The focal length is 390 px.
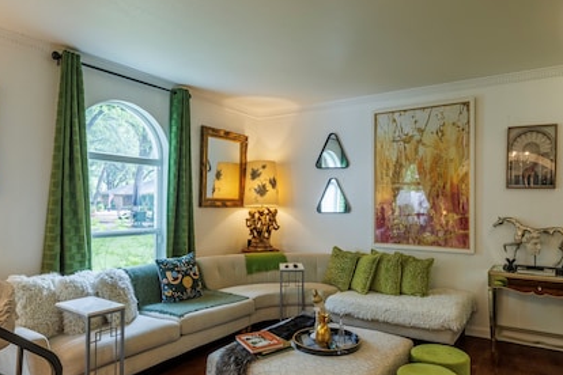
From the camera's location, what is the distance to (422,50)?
10.8 ft

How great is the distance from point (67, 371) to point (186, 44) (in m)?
2.52

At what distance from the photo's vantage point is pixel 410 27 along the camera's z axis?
9.37ft

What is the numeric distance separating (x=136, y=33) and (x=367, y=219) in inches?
124

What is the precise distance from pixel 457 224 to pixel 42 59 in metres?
4.18

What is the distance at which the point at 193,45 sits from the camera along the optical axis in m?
3.28

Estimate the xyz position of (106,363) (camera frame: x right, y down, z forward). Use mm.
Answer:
(-1175, 1191, 2634)

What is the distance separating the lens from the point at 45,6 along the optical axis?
8.78ft

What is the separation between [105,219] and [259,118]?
8.44ft

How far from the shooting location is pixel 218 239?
16.2 ft

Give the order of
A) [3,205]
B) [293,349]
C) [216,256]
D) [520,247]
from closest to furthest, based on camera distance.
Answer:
[293,349] < [3,205] < [520,247] < [216,256]

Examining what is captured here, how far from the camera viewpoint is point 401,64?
11.9 ft

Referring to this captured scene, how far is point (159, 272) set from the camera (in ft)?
12.2

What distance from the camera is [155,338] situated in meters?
2.95

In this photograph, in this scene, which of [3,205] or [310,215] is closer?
[3,205]

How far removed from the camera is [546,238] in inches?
144

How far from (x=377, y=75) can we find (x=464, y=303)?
2361 mm

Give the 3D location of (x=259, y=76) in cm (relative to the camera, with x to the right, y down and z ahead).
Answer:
(-22, -112, 403)

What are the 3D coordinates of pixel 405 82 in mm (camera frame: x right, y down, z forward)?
(1321, -1109, 4140)

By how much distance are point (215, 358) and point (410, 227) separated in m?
2.73

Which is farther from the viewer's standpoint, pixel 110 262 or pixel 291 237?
pixel 291 237

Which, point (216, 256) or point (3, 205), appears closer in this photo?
point (3, 205)

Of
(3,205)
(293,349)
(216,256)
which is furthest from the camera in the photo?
(216,256)
